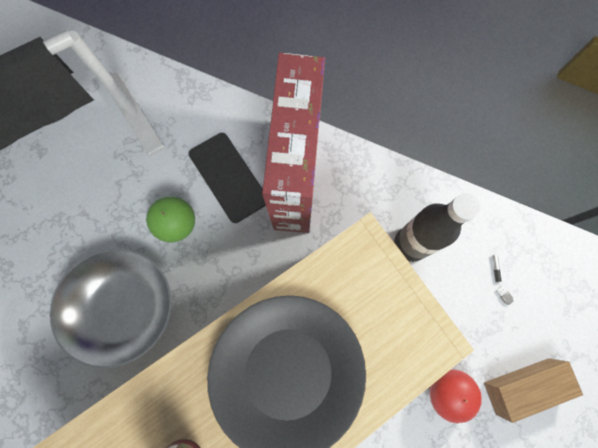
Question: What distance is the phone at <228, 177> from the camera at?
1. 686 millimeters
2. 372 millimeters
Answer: 1

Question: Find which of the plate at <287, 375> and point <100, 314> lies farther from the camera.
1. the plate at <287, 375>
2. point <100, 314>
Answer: 2

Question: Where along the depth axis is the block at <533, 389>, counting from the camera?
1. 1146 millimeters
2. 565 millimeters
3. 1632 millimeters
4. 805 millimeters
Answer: 2

